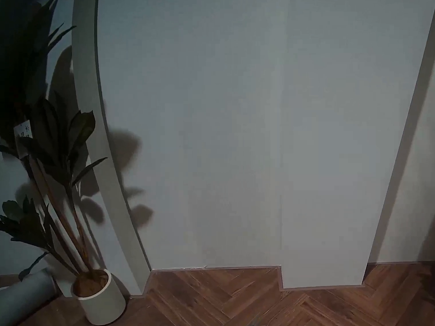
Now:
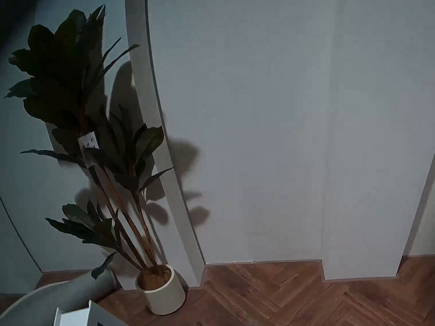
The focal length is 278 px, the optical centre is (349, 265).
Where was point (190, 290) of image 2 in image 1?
[131, 298]
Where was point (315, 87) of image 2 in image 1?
[267, 72]
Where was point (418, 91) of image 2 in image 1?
[379, 75]
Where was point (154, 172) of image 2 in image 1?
[87, 164]
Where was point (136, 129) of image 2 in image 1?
[71, 117]
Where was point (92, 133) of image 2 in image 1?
[27, 122]
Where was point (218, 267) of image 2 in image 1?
[164, 273]
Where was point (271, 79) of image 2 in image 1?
[218, 63]
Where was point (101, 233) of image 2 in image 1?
[30, 230]
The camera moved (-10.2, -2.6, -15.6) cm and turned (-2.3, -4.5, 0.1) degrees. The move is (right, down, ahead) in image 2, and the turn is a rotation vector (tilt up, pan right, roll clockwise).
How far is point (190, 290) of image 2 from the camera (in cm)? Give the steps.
Same point in image 1: (131, 298)
Lens distortion: too large to triangulate
Depth by eye: about 165.7 cm
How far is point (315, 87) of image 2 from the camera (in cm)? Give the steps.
Same point in image 1: (267, 72)
Lens distortion: too large to triangulate
Depth by eye: about 119.9 cm
